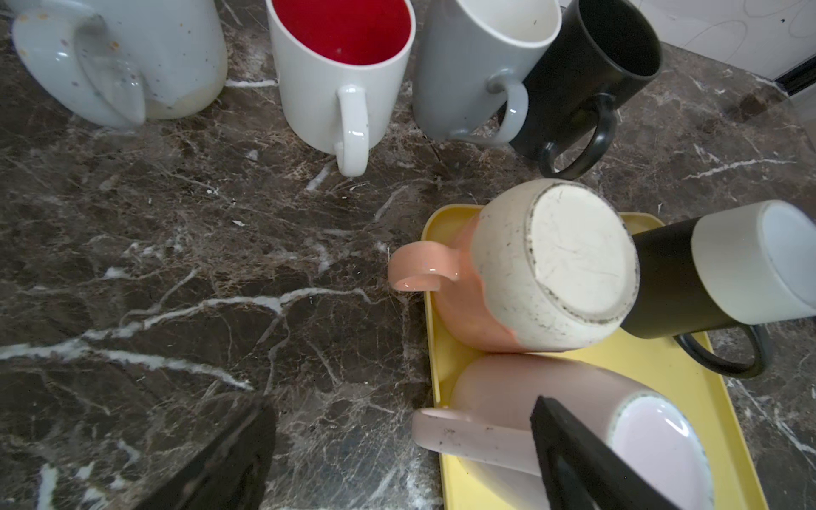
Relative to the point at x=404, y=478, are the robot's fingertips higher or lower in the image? Higher.
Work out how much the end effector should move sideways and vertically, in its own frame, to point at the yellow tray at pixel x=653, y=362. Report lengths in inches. 9 in right; 4 in down.
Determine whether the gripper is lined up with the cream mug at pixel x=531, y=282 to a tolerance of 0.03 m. No.
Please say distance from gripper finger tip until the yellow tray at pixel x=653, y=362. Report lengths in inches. 11 in.
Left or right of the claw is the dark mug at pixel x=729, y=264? Right.
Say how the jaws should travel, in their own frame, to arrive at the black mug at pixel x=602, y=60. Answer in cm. 14 cm right; 11 cm up; 17 cm forward.
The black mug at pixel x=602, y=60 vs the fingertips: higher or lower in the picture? Higher.
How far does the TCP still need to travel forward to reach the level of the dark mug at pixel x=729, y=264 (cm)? 9 cm.
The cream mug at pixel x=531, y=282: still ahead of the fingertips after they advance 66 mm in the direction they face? No.
